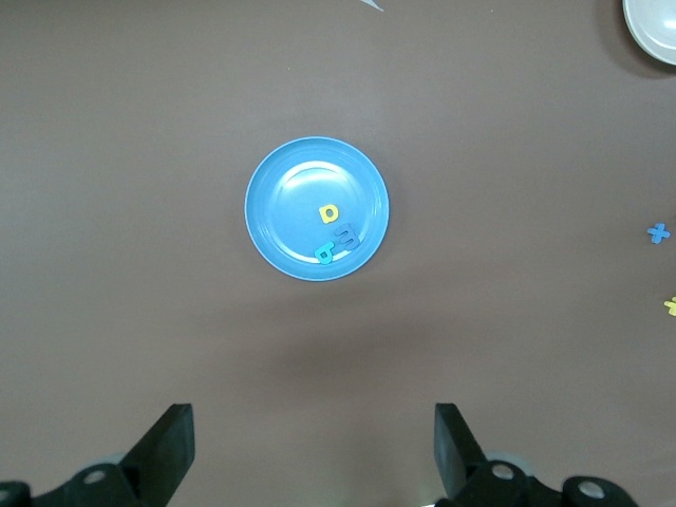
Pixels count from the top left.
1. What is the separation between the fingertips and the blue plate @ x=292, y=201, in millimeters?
438 millimeters in a straight line.
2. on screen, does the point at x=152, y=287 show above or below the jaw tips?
The point at x=152, y=287 appears above the jaw tips in the photo.
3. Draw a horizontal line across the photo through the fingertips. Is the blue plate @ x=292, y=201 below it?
No.
